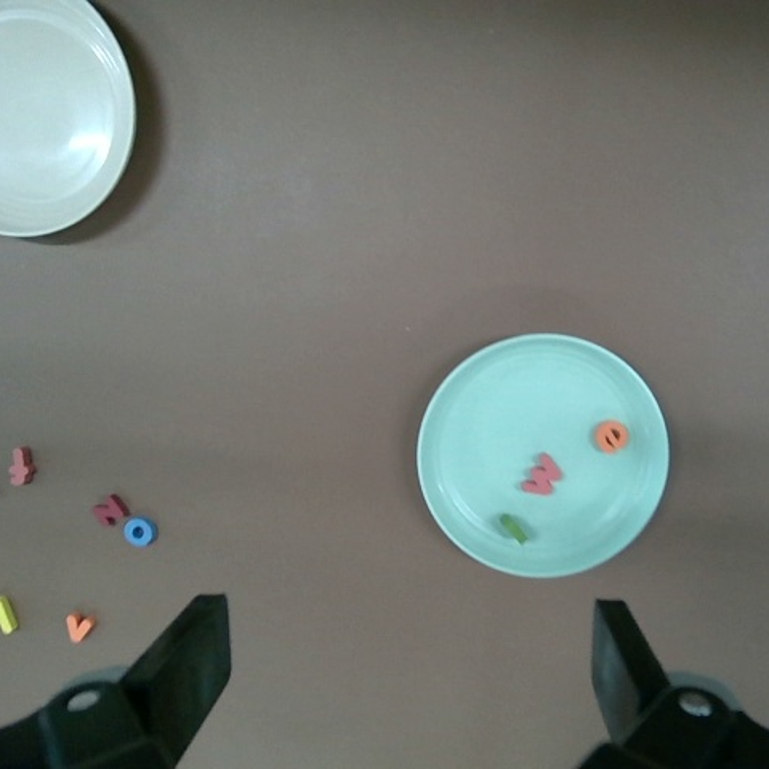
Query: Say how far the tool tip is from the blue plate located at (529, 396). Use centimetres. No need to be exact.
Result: 35 cm
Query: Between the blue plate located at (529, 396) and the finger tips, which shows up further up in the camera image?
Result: the blue plate located at (529, 396)
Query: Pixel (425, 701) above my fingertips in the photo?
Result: no
